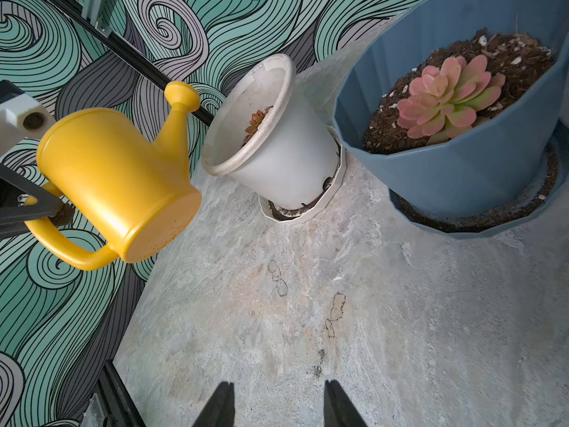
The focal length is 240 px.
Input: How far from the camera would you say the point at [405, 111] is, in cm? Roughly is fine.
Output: around 18 centimetres
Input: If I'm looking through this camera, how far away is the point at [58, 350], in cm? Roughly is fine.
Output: around 55 centimetres
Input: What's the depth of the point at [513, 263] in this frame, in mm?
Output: around 190 millimetres
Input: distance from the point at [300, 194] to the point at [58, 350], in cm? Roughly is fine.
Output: around 68 centimetres
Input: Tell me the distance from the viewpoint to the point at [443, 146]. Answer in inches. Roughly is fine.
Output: around 5 inches
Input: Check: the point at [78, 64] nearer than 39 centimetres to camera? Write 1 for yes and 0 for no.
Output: 0
